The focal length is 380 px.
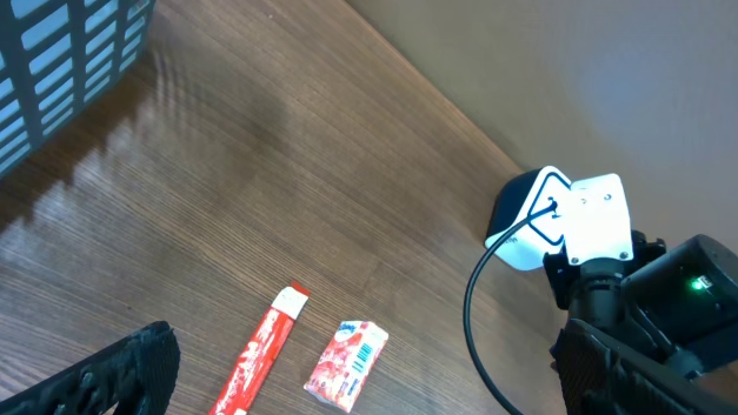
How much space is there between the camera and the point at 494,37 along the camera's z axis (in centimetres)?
47.6

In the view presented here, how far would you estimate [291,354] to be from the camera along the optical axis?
0.352 metres

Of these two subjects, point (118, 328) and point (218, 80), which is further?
point (218, 80)

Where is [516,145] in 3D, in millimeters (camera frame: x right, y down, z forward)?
(229, -97, 593)

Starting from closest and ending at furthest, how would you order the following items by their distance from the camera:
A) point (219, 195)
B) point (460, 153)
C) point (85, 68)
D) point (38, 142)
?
point (85, 68)
point (38, 142)
point (219, 195)
point (460, 153)

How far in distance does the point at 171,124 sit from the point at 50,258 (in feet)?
0.475

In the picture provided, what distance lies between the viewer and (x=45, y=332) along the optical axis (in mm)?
267

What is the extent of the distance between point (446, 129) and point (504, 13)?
162mm

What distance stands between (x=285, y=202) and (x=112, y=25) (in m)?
0.204

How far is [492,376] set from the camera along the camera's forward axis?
0.472 metres

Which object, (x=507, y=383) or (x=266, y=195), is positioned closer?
(x=266, y=195)

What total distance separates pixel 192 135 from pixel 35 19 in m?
0.198

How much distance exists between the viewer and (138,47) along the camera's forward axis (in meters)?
0.293

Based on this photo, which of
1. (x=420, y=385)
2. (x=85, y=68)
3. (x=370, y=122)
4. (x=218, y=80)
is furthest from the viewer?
(x=370, y=122)

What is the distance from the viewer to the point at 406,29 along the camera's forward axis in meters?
0.516

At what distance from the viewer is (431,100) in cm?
54.7

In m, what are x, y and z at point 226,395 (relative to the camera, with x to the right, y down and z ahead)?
(-0.116, 0.154, 0.311)

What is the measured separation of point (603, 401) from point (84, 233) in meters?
0.345

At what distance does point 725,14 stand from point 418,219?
1.196ft

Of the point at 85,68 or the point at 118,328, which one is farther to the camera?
the point at 118,328

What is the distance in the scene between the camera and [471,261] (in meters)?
0.505

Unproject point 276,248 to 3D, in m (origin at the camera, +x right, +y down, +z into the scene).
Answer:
(-0.090, 0.040, 0.370)

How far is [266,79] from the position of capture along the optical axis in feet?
1.361
